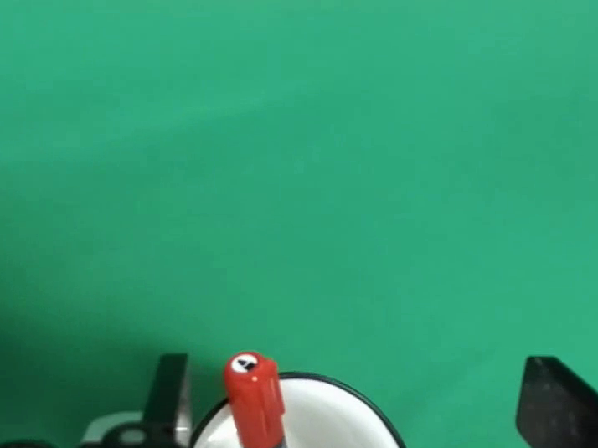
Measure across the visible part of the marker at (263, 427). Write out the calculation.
Physical size ≈ 1.7 cm
Opposite edges: (237, 433), (283, 424)
Size in the image = √((283 − 237)² + (433 − 424)²) = 47 px
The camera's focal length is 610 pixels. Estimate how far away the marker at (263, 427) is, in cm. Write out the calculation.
Distance from the camera = focal length × physical size ÷ size in the image = 610 × 1.7 ÷ 47 = 22.1 cm
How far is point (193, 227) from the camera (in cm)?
33.8
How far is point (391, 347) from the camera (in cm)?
34.9
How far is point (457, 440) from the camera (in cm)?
34.5
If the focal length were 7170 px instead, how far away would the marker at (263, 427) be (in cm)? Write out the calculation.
Distance from the camera = focal length × physical size ÷ size in the image = 7170 × 1.7 ÷ 47 = 259.3 cm
